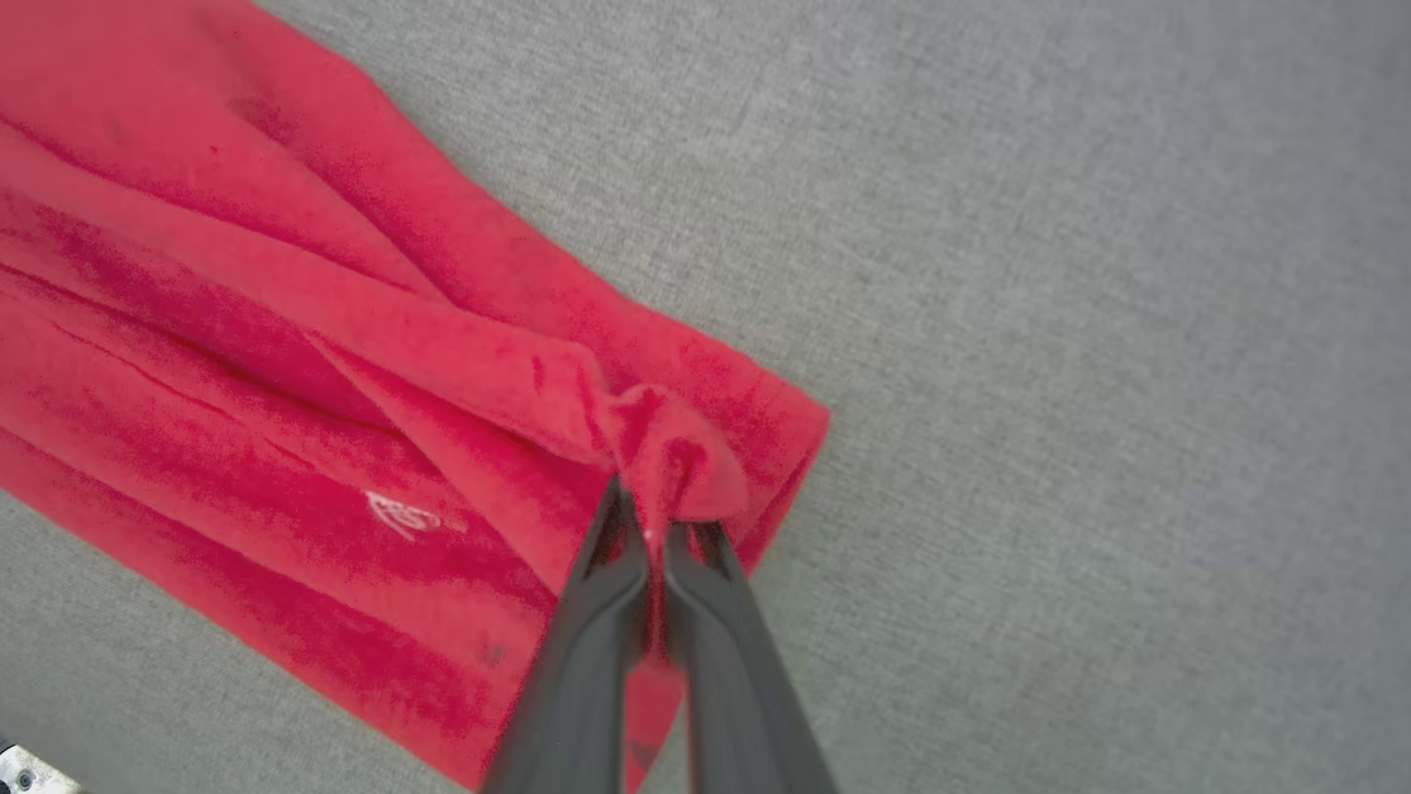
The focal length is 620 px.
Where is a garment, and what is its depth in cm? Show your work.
Location: (219, 369)
Opposite edges: (119, 561), (403, 117)
Size in the image = √((403 − 119)² + (561 − 117)²) = 527 px
True size ≈ 14.4 cm
Depth = focal length × true size / size in the image = 620 × 14.4 / 527 = 16.9 cm
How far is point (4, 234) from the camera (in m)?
0.161
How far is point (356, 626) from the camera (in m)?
0.161
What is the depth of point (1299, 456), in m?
0.155
